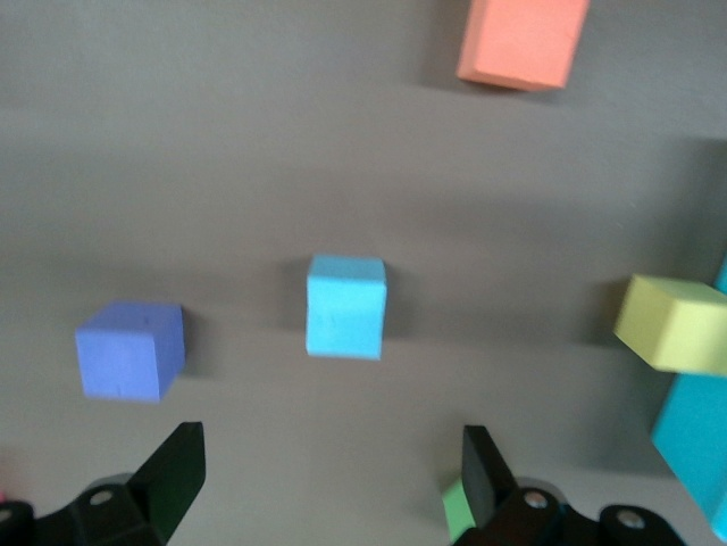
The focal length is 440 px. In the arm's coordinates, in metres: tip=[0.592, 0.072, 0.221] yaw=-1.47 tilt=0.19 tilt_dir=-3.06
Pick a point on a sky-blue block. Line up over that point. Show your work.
Sky-blue block: pixel (347, 284)
Going straight down, the gripper lands at: (349, 284)
Error right in the image ≈ -0.002 m
Error up in the image ≈ -0.001 m
Image right, in the arm's axes = (cos(yaw), sin(yaw)) = (cos(-1.47), sin(-1.47)) = (0.101, -0.995)
Image up, in the arm's axes = (-sin(yaw), cos(yaw)) = (0.995, 0.101)
Move = error right × image right + error up × image up = -0.002 × (0.101, -0.995) + (-0.001) × (0.995, 0.101) = (-0.001, 0.002) m
New position = tip + move = (0.592, 0.072) + (-0.001, 0.002) = (0.591, 0.074) m
Distance to move = √((-0.001)² + 0.002²) = 0.002 m
Lined up already (within 0.02 m)? 0.002 < 0.02, so yes
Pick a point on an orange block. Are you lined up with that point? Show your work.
Orange block: pixel (520, 42)
Going straight down, the gripper lands at: (349, 284)
Error right in the image ≈ 0.112 m
Error up in the image ≈ 0.161 m
Image right, in the arm's axes = (cos(yaw), sin(yaw)) = (cos(-1.47), sin(-1.47)) = (0.101, -0.995)
Image up, in the arm's axes = (-sin(yaw), cos(yaw)) = (0.995, 0.101)
Move = error right × image right + error up × image up = 0.112 × (0.101, -0.995) + 0.161 × (0.995, 0.101) = (0.172, -0.095) m
New position = tip + move = (0.592, 0.072) + (0.172, -0.095) = (0.764, -0.023) m
Distance to move = √(0.172² + (-0.095)²) = 0.196 m
Lined up (within 0.02 m)? 0.196 ≥ 0.02, so no
